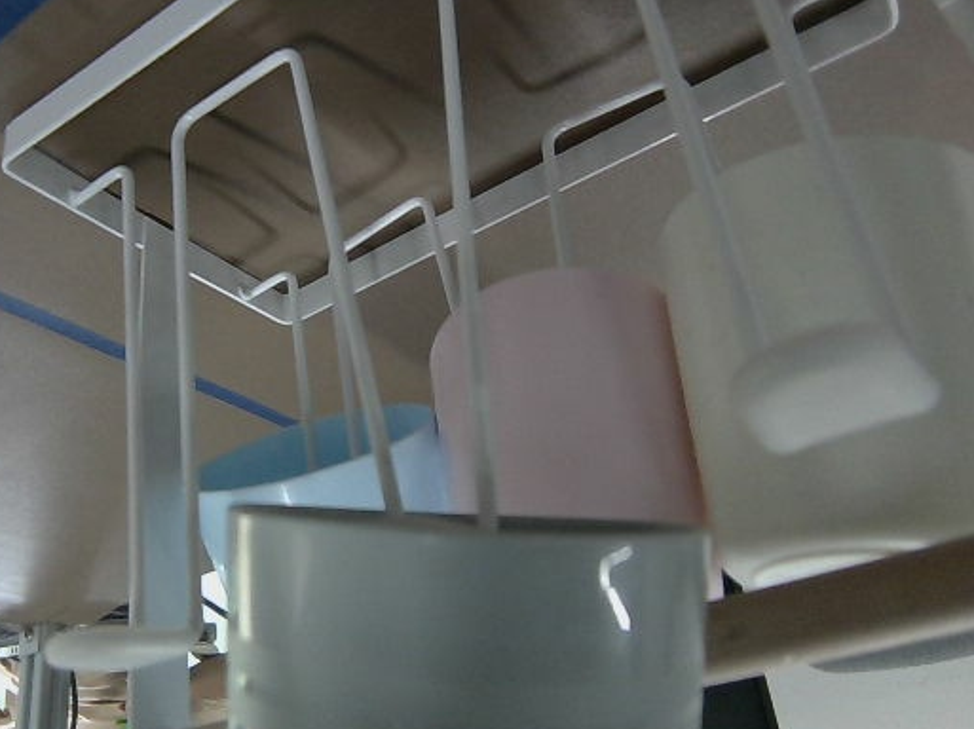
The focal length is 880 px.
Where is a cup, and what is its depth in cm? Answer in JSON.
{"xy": [403, 644], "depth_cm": 10.1}
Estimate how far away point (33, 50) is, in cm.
23.7
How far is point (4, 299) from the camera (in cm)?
33.5
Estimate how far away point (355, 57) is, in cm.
25.1
